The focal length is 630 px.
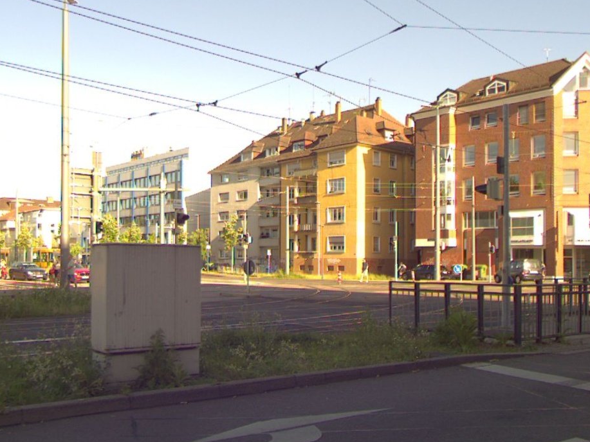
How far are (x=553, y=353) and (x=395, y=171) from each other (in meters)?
72.4

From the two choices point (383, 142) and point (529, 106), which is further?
point (383, 142)

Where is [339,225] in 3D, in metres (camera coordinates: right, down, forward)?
(4.92, 0.54, 76.07)

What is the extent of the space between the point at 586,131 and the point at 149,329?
62372 millimetres

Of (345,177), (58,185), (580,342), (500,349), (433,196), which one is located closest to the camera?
(500,349)

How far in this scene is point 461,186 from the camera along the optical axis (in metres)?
67.9

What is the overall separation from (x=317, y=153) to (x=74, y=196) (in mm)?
49562

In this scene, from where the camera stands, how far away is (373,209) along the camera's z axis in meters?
77.8

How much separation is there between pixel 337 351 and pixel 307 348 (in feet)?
1.69

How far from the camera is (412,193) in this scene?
230ft

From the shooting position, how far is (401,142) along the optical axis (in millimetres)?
81501

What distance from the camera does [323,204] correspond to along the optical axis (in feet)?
256

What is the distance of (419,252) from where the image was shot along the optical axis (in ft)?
231

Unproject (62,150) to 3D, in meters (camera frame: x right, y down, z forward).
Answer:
(-11.32, -3.35, 29.73)

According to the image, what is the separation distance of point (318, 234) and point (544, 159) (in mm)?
26430

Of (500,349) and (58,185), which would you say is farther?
(58,185)

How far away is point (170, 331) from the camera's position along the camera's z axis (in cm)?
660

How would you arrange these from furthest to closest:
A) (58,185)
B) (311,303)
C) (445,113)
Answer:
1. (445,113)
2. (58,185)
3. (311,303)

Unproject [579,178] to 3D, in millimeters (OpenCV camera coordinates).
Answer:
(24970, -3529, 61581)

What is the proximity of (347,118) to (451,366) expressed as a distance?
7323 centimetres

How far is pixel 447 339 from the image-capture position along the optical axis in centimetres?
1000

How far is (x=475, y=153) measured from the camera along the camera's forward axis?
6669cm

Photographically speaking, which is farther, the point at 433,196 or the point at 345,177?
the point at 345,177
